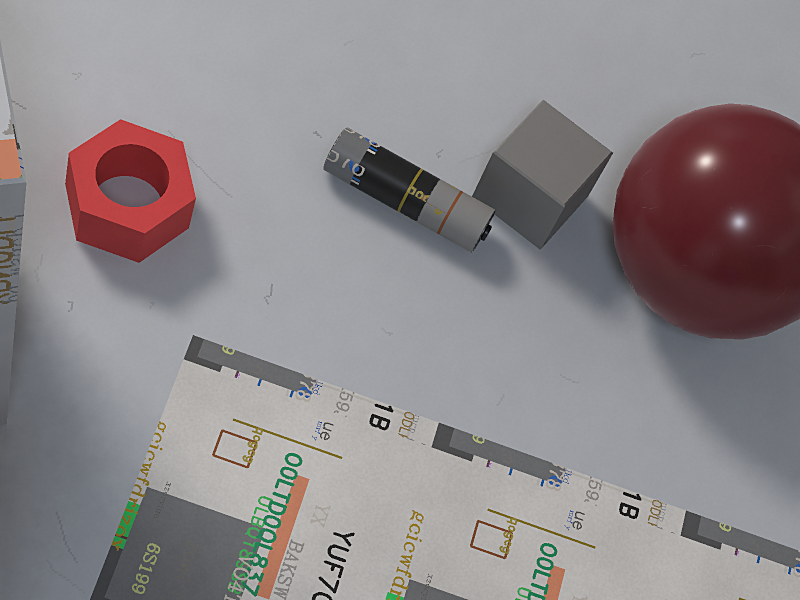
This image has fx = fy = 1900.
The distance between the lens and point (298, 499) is 50.8 cm.
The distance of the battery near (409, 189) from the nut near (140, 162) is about 7.7 cm.
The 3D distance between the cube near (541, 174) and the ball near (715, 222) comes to 5.8 cm.
